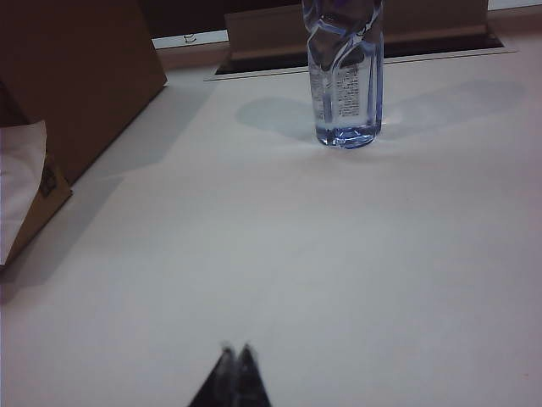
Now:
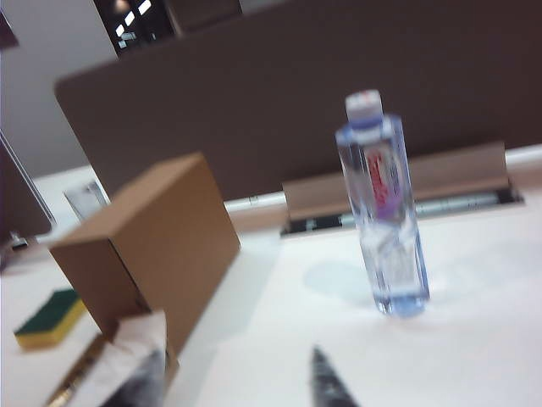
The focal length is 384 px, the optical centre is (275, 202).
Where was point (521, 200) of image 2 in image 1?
[499, 45]
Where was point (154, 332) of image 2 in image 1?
[31, 146]
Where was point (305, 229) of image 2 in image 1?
[247, 70]
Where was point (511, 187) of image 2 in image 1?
[489, 33]
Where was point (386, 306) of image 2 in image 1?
[329, 138]
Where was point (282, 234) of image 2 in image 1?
[219, 73]
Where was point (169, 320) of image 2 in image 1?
[58, 139]
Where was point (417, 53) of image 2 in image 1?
out of view
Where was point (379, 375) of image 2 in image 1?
[311, 203]
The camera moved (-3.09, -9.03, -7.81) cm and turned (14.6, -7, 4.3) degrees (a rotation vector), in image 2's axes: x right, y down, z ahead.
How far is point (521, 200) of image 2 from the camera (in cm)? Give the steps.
Same point in image 1: (499, 45)
Lens distortion: small
Without the rotation = (499, 45) rotated by (-14.6, 7, -4.3) degrees = (537, 125)
Parallax in y = 125 - 200 = -75 px
Pixels from centre = 125 - 202 = -77 px
Depth = (focal length * move down - pixels from centre * move ahead) / parallax = (384 * (-9.03) - (-77) * (-7.81)) / (-75) = (-3467.52 - 601.37) / (-75) = -4068.89 / (-75) = 54.3 cm
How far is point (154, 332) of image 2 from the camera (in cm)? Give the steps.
Same point in image 1: (31, 146)
Lens distortion: small
Without the rotation = (31, 146) rotated by (-14.6, 7, -4.3) degrees = (93, 261)
Parallax in y = 261 - 332 = -71 px
Pixels from centre = 261 - 202 = 59 px
Depth = (focal length * move down - pixels from centre * move ahead) / parallax = (384 * (-9.03) - 59 * (-7.81)) / (-71) = (-3467.52 - (-460.79)) / (-71) = -3006.73 / (-71) = 42.3 cm
